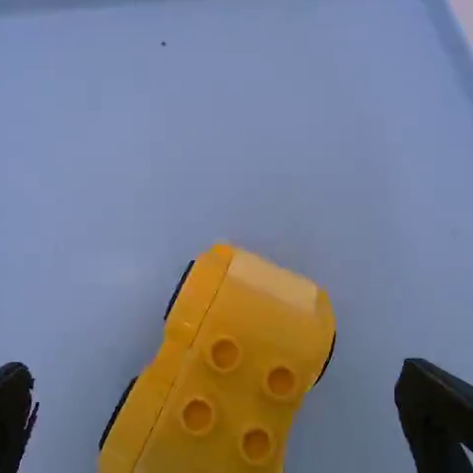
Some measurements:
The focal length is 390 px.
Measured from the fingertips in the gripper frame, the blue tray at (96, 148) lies 5.8 cm left, 3.2 cm up and 11.5 cm forward.
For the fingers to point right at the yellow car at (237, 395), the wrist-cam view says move down.
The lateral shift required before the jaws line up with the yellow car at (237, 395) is 0.6 cm right.
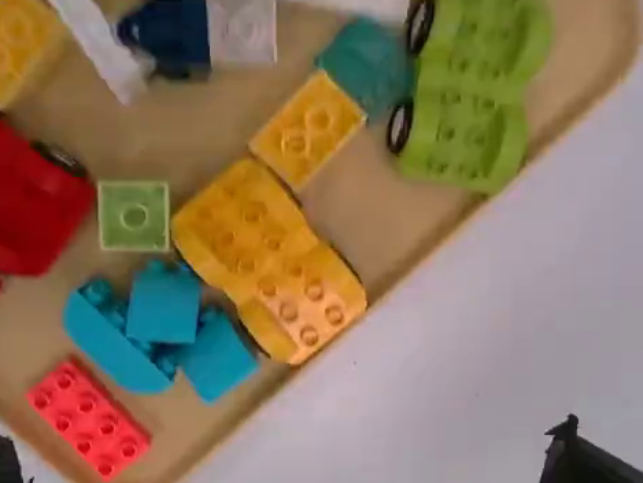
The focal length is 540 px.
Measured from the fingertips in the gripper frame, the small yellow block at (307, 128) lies 1.1 cm right, 2.2 cm up and 18.1 cm forward.
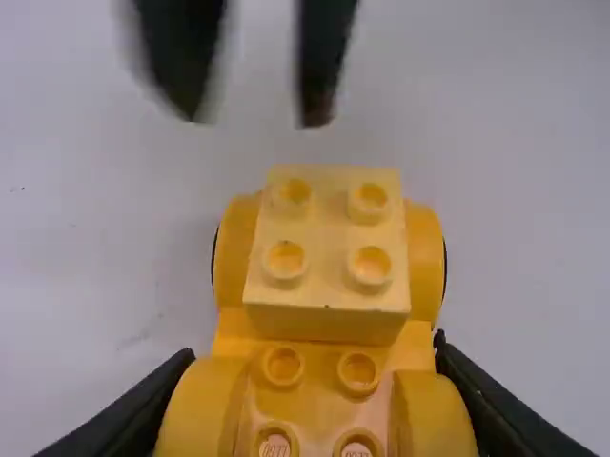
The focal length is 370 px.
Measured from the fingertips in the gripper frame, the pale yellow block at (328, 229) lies 0.3 cm right, 3.8 cm up and 0.1 cm forward.
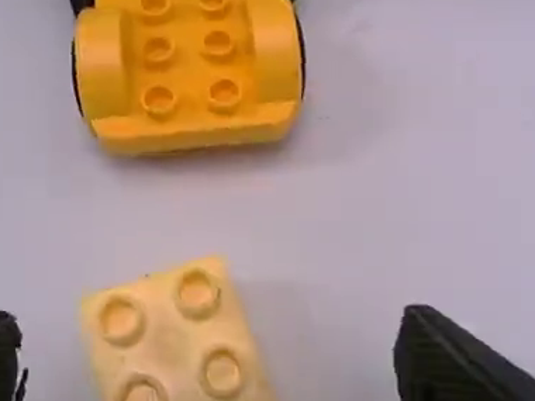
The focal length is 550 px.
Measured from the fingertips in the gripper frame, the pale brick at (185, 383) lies 0.5 cm left, 1.5 cm down and 0.4 cm forward.
